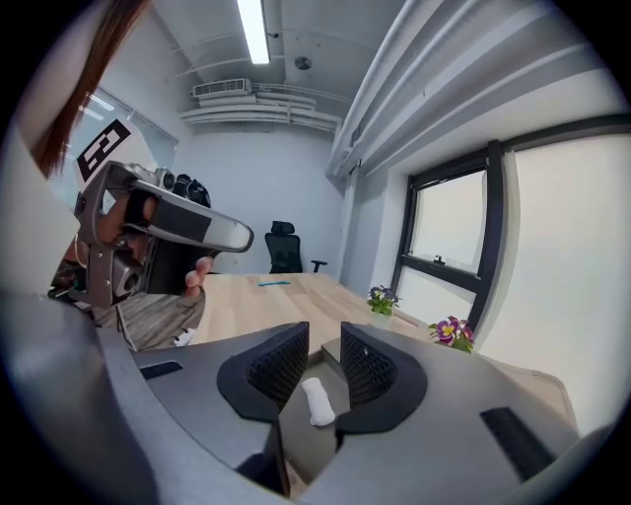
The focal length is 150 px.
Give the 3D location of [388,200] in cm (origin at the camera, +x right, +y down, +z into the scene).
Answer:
(67.0, -50.6, 137.9)

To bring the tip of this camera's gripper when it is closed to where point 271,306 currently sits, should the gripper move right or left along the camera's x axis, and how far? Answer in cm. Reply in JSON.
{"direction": "left", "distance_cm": 18.4}

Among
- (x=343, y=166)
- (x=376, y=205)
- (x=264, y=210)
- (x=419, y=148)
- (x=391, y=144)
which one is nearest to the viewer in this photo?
(x=419, y=148)

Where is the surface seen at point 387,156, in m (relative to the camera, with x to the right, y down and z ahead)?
(0.719, -1.037, 1.390)

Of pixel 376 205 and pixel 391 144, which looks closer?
pixel 391 144

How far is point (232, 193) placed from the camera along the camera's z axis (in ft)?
7.00

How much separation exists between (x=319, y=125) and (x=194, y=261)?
8.601ft

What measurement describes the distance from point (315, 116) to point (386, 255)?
85.83 inches

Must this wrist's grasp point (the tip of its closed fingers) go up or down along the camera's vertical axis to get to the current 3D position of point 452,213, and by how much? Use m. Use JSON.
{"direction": "up", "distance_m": 0.344}

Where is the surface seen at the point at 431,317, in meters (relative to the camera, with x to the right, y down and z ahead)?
(0.892, 0.540, 0.998)

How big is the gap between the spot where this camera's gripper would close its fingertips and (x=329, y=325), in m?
0.40

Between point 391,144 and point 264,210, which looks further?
point 264,210

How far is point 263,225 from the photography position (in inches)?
89.13

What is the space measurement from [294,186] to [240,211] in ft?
3.17

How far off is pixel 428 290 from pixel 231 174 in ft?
10.11

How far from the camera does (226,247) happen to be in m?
0.10

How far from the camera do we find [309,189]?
7.505 feet

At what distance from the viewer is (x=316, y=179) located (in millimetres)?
2283

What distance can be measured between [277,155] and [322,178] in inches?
33.64

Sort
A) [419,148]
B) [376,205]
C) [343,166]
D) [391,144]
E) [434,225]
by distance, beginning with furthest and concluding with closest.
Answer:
[343,166] → [376,205] → [391,144] → [434,225] → [419,148]

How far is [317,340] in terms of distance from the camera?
0.38 m

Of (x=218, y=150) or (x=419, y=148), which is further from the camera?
(x=218, y=150)

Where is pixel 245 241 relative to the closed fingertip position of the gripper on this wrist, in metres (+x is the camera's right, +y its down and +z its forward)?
(-0.057, -0.061, 0.010)

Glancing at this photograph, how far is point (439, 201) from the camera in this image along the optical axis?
1.05m

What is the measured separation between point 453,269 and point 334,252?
5.780 feet

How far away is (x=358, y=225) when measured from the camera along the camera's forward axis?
2.09 meters

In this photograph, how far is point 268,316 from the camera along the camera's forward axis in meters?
0.46
